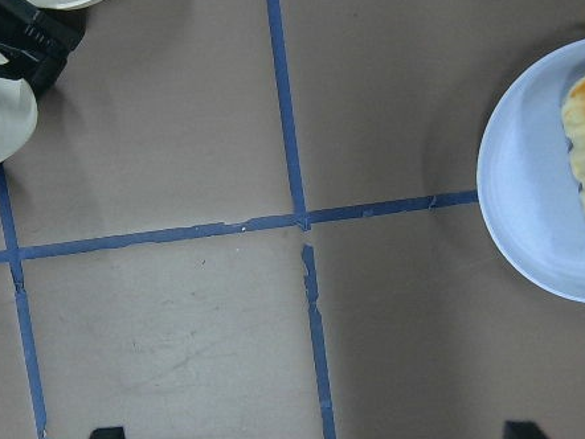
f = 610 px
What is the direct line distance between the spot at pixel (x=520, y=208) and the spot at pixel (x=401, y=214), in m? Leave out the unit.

0.091

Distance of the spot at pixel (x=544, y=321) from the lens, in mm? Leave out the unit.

503

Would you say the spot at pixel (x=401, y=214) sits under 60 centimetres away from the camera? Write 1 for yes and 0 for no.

1

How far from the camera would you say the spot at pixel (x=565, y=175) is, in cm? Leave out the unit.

48.9

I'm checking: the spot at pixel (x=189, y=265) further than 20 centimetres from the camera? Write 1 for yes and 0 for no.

1

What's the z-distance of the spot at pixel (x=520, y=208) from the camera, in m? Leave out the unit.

0.489

